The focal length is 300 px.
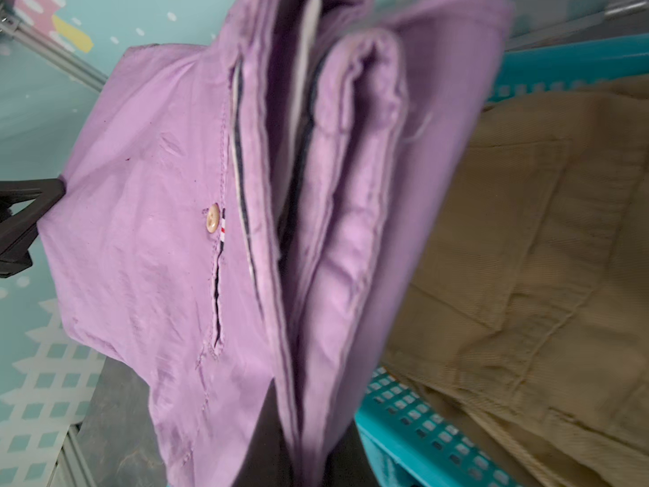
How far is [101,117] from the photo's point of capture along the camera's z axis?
27.7cm

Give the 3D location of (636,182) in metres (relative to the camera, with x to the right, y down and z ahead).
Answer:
(0.175, -0.032, 0.180)

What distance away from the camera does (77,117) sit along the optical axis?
64.3cm

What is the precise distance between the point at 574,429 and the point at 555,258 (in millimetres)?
88

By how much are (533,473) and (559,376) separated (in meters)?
0.052

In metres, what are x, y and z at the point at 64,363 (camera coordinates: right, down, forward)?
(-0.600, 0.257, 0.655)

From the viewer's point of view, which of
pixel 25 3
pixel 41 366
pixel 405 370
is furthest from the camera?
pixel 41 366

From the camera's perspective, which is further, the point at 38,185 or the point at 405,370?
the point at 38,185

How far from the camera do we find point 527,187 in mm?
218

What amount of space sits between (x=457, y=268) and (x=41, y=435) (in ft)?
3.034

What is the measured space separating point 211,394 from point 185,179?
124 mm

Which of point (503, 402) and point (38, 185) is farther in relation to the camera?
point (38, 185)

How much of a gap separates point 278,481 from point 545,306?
0.626ft

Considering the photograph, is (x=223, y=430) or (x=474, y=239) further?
(x=474, y=239)

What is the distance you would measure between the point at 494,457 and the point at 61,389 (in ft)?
2.851

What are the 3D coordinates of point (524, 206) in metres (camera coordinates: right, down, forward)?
(0.137, -0.024, 0.216)

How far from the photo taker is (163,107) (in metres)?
0.228

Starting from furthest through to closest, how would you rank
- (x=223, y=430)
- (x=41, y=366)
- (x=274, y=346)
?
(x=41, y=366)
(x=223, y=430)
(x=274, y=346)

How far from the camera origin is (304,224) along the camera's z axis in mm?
77

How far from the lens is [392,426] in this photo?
0.197m

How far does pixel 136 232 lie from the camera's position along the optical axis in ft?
0.726

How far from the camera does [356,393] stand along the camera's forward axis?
0.255 ft

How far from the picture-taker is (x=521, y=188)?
22.0 cm
